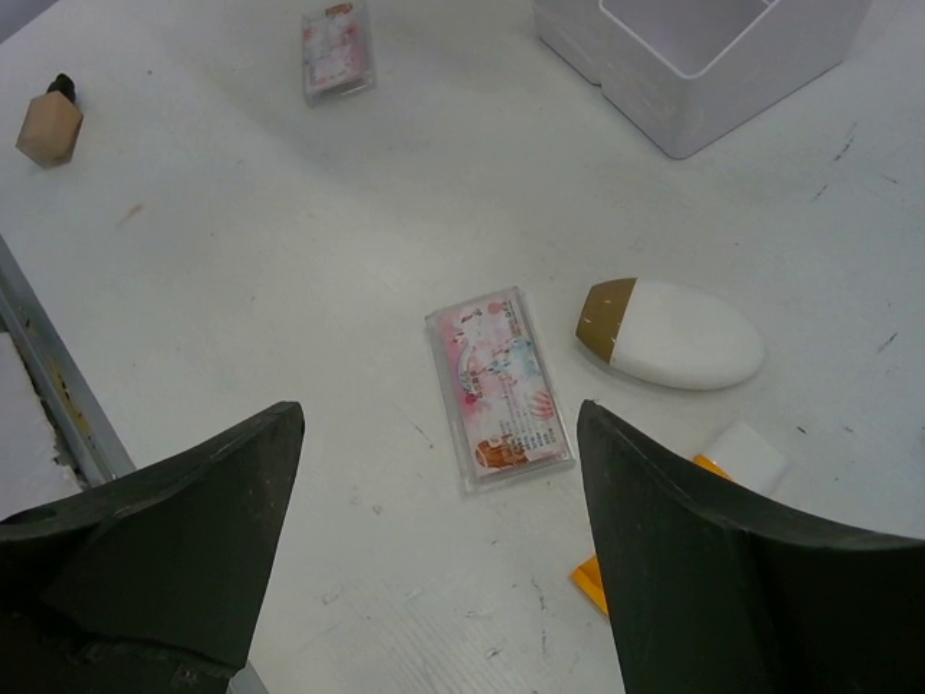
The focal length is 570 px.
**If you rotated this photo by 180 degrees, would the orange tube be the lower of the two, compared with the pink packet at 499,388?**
No.

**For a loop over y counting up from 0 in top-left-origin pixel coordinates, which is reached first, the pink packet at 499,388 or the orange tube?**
The pink packet.

